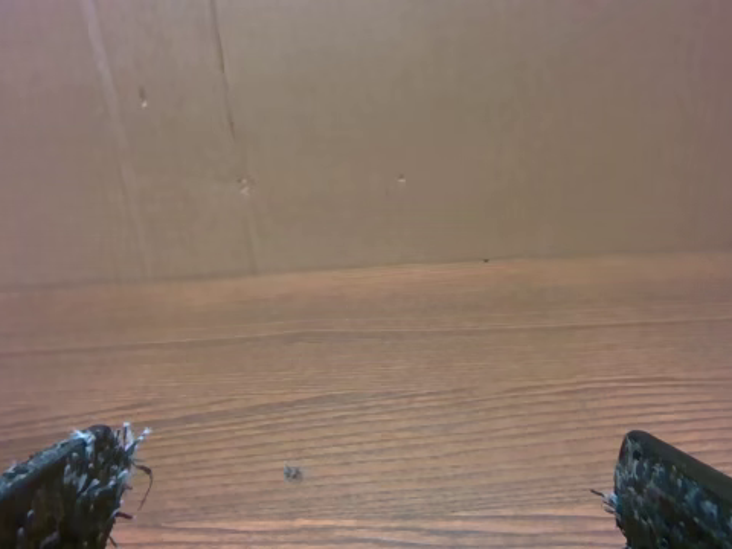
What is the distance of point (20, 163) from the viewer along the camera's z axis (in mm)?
606

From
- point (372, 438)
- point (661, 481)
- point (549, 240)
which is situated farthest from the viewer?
point (549, 240)

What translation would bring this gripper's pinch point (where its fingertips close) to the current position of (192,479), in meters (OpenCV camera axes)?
(-0.119, 0.105, 0.242)

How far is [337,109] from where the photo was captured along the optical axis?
1.864 feet

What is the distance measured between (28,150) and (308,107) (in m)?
0.345

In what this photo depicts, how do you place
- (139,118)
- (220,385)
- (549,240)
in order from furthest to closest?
(549,240) → (139,118) → (220,385)

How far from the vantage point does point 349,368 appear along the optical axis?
0.441 metres

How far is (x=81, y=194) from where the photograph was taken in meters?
0.618

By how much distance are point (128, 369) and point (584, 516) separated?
39.8 centimetres

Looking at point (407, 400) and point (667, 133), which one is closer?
point (407, 400)

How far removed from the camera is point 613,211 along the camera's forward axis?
23.78 inches

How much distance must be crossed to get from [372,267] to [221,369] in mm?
251

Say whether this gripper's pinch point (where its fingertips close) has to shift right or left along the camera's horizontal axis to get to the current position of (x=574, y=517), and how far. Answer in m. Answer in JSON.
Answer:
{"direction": "right", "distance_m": 0.120}

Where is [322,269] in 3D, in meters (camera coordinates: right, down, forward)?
(-0.056, -0.007, 0.647)

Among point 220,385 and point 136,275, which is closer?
point 220,385

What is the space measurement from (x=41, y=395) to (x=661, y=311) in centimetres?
58.7

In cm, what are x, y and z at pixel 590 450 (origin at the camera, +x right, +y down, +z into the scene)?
(15.2, 11.9, 33.0)

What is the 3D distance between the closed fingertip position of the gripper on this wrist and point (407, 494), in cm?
24.1

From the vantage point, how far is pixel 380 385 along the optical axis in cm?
41.6

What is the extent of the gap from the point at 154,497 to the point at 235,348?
177 millimetres

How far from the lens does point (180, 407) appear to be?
0.408 m

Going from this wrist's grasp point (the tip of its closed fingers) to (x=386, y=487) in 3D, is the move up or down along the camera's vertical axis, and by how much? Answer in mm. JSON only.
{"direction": "down", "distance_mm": 103}

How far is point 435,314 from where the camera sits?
514 millimetres

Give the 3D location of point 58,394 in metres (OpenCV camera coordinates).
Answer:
(-0.272, 0.106, 0.441)

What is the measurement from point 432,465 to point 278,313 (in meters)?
0.270

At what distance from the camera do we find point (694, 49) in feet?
1.736

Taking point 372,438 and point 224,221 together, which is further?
point 224,221
